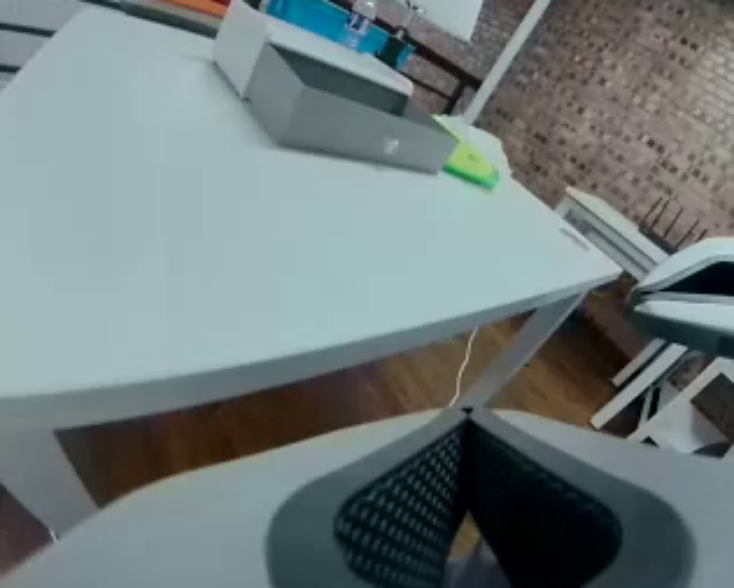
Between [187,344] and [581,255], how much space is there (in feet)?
1.715

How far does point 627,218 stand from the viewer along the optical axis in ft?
5.509

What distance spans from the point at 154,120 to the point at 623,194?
2276 mm

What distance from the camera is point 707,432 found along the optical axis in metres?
1.200

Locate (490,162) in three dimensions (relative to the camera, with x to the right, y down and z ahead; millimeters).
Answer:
(190, -209, 504)

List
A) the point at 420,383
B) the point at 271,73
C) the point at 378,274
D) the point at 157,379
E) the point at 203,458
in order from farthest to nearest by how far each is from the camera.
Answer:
the point at 420,383, the point at 203,458, the point at 271,73, the point at 378,274, the point at 157,379

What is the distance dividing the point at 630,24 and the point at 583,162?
1.042 m

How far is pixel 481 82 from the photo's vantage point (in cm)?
234.8

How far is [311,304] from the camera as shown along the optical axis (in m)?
0.175

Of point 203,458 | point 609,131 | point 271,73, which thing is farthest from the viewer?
point 609,131

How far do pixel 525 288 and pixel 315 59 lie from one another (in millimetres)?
331

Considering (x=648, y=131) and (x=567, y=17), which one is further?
(x=567, y=17)

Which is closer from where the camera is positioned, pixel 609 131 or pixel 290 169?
pixel 290 169

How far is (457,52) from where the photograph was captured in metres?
2.540

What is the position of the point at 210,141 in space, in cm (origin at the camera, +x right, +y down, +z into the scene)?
(-11.6, -10.3, 23.7)

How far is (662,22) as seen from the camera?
1.268 m

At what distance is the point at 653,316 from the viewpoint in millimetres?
170

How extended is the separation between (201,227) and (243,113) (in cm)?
18.4

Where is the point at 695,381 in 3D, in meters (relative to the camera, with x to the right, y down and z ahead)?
(1.269, 0.420, 1.021)

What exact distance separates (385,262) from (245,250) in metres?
0.088

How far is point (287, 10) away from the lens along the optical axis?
29.77 inches

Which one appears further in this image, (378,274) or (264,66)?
(264,66)

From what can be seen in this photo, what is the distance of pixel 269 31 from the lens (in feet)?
1.010
